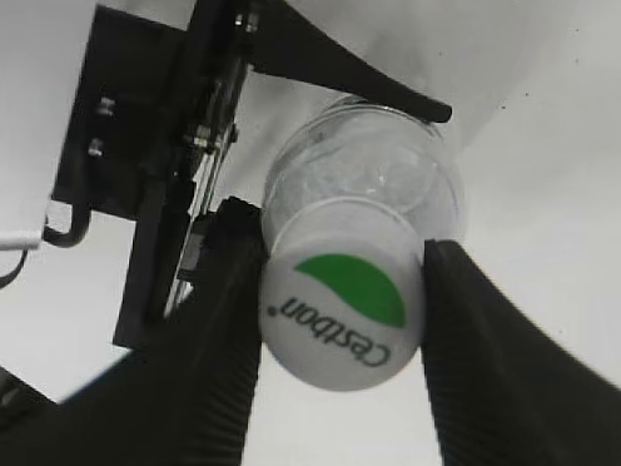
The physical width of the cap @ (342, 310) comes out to 0.03 metres.
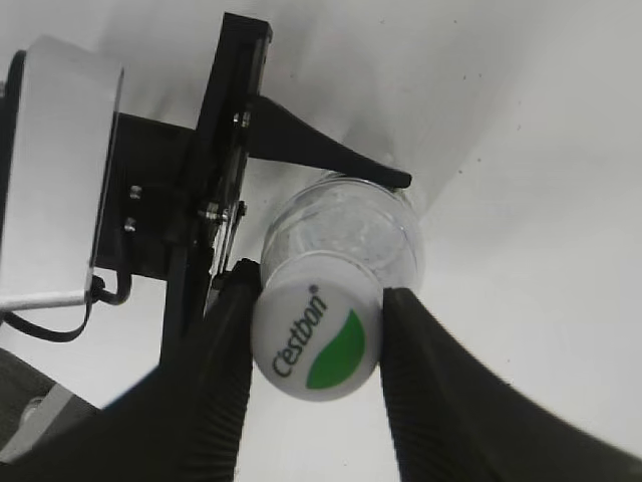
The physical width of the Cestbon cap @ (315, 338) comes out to 0.03 metres.
